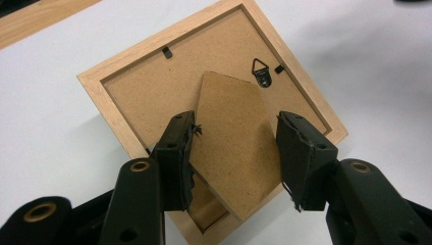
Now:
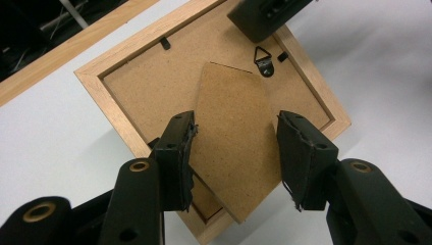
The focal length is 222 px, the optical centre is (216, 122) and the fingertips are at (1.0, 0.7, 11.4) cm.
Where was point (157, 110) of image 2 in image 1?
[157, 116]
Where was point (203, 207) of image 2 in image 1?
[200, 216]
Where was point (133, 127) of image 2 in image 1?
[133, 131]
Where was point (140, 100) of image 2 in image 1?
[140, 105]
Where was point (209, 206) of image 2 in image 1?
[206, 215]
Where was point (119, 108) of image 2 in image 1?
[119, 112]
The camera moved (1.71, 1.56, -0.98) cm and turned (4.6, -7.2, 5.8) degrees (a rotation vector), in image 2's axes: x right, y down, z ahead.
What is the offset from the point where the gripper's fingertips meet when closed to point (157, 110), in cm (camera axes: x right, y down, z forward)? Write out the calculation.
Same point in image 1: (157, 116)
Lens distortion: small
Corrected for the turn = (157, 116) rotated by (-4.6, 7.2, -5.8) degrees = (187, 138)
Disparity in x = 187 − 157 = 30 px
Pixels from centre = 187 − 216 = -29 px
Depth = (focal length × move right − pixels from centre × move ahead) ÷ disparity = (222 × 1.71 − (-29) × (-0.98)) ÷ 30 = (379.62 − 28.42) ÷ 30 = 351.2 ÷ 30 = 11.7 cm
Right of the camera = (x − centre x) × depth ÷ focal length = (157 − 216) × 11.7 ÷ 222 = -3.1 cm
Down from the camera = (y − centre y) × depth ÷ focal length = (110 − 122) × 11.7 ÷ 222 = -0.6 cm
From the fingertips = (right, down, depth) − fingertips = (-3.1, -0.6, 11.7) − (1.0, 0.7, 11.4) = (-4.1, -1.3, 0.3) cm
Between the fingers? maybe
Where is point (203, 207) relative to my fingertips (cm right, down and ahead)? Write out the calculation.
Same point in image 1: (200, 216)
Lens distortion: small
Corrected for the turn = (200, 216) rotated by (-4.6, 7.2, -5.8) degrees = (239, 238)
Disparity in x = 239 − 203 = 36 px
Pixels from centre = 239 − 216 = 23 px
Depth = (focal length × move right − pixels from centre × move ahead) ÷ disparity = (222 × 1.71 − 23 × (-0.98)) ÷ 36 = (379.62 − (-22.54)) ÷ 36 = 402.16 ÷ 36 = 11.2 cm
Right of the camera = (x − centre x) × depth ÷ focal length = (203 − 216) × 11.2 ÷ 222 = -0.7 cm
Down from the camera = (y − centre y) × depth ÷ focal length = (207 − 122) × 11.2 ÷ 222 = 4.3 cm
From the fingertips = (right, down, depth) − fingertips = (-0.7, 4.3, 11.2) − (1.0, 0.7, 11.4) = (-1.7, 3.6, -0.2) cm
Between the fingers? no
